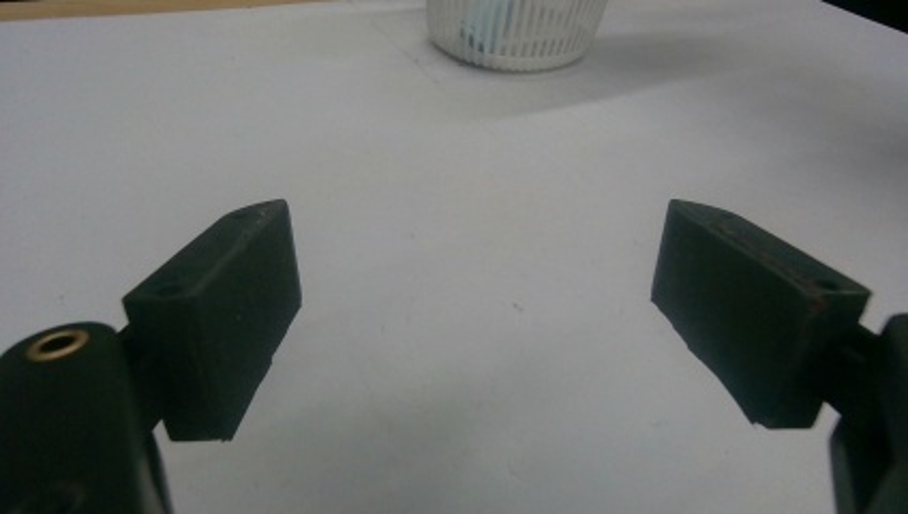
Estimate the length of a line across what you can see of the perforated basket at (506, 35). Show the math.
Physical span ≈ 11.3 cm
Opposite edges: (431, 35), (592, 35)
Span in the image = 592 - 431 = 161 px
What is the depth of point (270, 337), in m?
0.09
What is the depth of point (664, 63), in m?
0.37
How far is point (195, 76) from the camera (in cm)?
27.3
